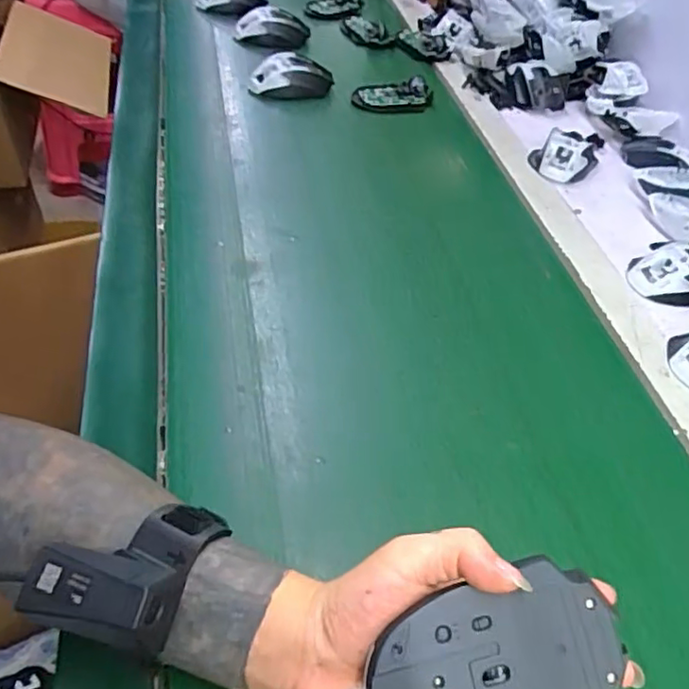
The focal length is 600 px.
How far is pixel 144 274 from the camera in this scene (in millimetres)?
581

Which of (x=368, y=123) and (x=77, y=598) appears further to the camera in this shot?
(x=368, y=123)

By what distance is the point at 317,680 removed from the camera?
0.272 metres

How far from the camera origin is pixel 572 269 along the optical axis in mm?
622

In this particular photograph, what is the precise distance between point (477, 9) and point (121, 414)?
35.05 inches

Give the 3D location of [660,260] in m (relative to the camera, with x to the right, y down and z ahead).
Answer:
(0.334, -0.089, 0.616)

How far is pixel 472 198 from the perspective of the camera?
0.721 meters

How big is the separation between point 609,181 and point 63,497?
718 millimetres

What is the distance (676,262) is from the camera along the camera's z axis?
0.605 metres

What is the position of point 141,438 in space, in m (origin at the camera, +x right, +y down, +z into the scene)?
(-0.143, 0.066, 0.439)

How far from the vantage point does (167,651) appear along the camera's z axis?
0.976 feet

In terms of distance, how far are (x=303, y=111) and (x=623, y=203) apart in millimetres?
435

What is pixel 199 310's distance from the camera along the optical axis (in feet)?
1.804

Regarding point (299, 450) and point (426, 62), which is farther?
point (426, 62)

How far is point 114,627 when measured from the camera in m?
0.255

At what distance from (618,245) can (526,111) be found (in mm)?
308

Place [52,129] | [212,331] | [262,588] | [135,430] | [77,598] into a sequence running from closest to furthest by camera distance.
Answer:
1. [77,598]
2. [262,588]
3. [135,430]
4. [212,331]
5. [52,129]

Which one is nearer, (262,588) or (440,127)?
(262,588)

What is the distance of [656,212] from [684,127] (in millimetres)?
300

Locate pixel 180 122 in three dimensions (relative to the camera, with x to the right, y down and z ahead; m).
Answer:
(-0.199, -0.272, 0.746)

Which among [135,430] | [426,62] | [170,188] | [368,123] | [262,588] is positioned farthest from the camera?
[426,62]

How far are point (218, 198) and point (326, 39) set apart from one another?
0.497 meters

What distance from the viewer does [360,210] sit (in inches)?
27.31
